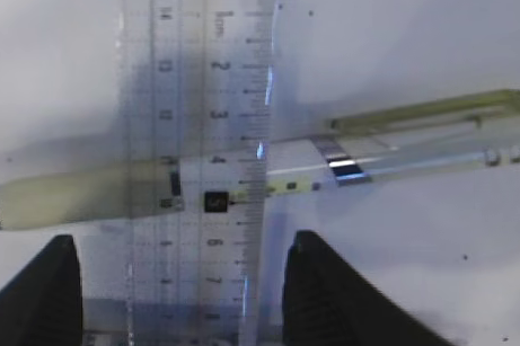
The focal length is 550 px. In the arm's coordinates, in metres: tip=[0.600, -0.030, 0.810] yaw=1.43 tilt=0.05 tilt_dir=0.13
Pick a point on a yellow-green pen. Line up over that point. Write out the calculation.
Yellow-green pen: at (105, 195)
Where the gripper would land: (180, 244)
Gap right in the picture ≈ -0.017 m
Gap up in the picture ≈ 0.012 m
Picture right, in the arm's axes = (cos(yaw), sin(yaw)) = (cos(1.43), sin(1.43)) = (0.140, 0.990)
Picture up, in the arm's axes = (-sin(yaw), cos(yaw)) = (-0.990, 0.140)
Move = gap right × picture right + gap up × picture up = -0.017 × (0.140, 0.990) + 0.012 × (-0.990, 0.140) = (-0.014, -0.015) m
New position = tip + move = (0.600, -0.030) + (-0.014, -0.015) = (0.586, -0.045) m
Length of the move = √((-0.014)² + (-0.015)²) = 0.021 m
Lined up already (within 0.02 m)? 0.021 ≥ 0.02, so no
